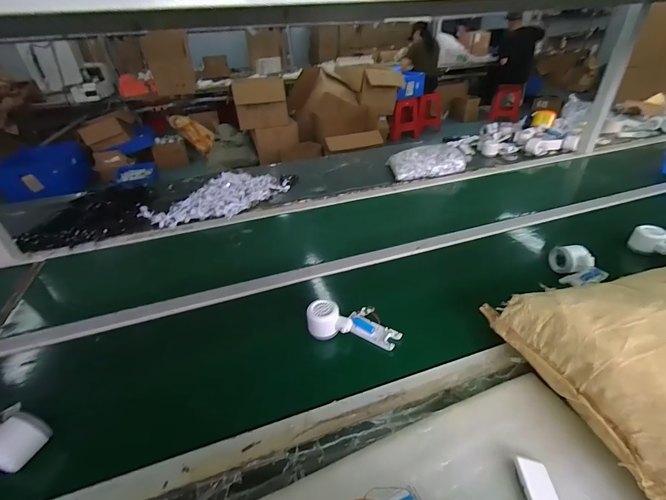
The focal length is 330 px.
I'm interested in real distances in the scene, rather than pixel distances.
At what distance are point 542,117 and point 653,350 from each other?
1378mm

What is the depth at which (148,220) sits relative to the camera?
40.25 inches

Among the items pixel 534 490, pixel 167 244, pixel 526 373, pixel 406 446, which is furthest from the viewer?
pixel 167 244

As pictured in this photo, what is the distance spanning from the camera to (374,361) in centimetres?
67.1

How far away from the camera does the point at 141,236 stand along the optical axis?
3.112 feet

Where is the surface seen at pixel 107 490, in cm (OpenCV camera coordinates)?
(-28.5, 30.4, 41.3)

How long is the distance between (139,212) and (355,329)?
0.829 meters

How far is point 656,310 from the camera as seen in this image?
412 millimetres

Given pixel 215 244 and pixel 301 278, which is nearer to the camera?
pixel 301 278

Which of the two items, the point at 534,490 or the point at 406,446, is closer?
the point at 534,490

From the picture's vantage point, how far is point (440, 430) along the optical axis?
453mm

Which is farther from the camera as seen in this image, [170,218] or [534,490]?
[170,218]

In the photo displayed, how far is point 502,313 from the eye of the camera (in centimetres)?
53.1

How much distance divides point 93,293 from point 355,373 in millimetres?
700

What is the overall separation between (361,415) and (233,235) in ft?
2.228

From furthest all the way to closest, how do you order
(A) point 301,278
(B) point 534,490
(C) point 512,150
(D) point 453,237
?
1. (C) point 512,150
2. (D) point 453,237
3. (A) point 301,278
4. (B) point 534,490

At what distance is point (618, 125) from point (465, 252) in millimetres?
1314

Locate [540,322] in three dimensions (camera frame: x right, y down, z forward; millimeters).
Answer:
(301, 106, 474)

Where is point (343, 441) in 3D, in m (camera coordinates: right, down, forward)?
(0.014, 0.261, 0.446)

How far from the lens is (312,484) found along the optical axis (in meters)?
0.411

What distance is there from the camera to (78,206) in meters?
1.039

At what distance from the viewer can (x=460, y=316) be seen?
0.826 metres

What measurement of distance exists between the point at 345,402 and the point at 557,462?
0.914 feet
